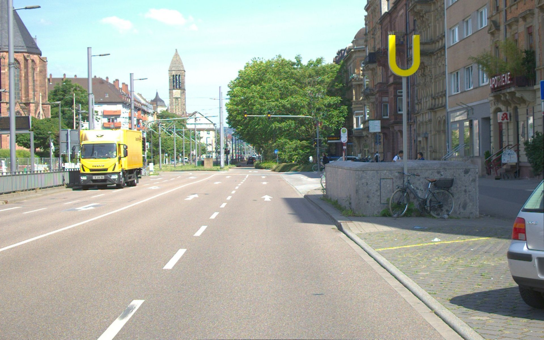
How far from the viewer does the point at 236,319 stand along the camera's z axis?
9.10 meters

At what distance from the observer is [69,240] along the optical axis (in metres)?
17.6

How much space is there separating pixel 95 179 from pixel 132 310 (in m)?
43.6

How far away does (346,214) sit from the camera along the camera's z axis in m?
24.3

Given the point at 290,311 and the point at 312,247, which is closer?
the point at 290,311

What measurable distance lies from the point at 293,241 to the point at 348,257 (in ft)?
9.45

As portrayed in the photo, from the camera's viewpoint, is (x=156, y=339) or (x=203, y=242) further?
(x=203, y=242)

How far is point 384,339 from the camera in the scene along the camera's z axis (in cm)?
809

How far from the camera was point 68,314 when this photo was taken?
9.29 m

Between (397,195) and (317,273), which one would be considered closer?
(317,273)

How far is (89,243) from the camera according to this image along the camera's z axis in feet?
55.7

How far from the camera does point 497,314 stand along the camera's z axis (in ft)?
30.6

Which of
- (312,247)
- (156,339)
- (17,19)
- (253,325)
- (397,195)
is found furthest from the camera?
(17,19)

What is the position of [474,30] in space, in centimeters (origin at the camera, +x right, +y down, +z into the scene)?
(1347, -889, 6390)

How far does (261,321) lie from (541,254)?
8.65 feet

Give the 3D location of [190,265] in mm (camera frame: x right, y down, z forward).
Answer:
(-1124, 1384, 13740)

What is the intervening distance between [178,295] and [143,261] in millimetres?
3527

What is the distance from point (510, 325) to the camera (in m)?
8.64

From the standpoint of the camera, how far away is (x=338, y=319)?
30.1 ft

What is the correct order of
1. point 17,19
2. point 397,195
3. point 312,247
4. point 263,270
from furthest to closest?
point 17,19 > point 397,195 > point 312,247 > point 263,270

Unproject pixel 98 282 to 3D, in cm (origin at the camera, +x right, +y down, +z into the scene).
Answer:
(-208, 139, 1176)

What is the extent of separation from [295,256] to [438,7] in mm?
62518

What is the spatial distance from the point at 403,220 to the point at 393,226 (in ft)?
4.81
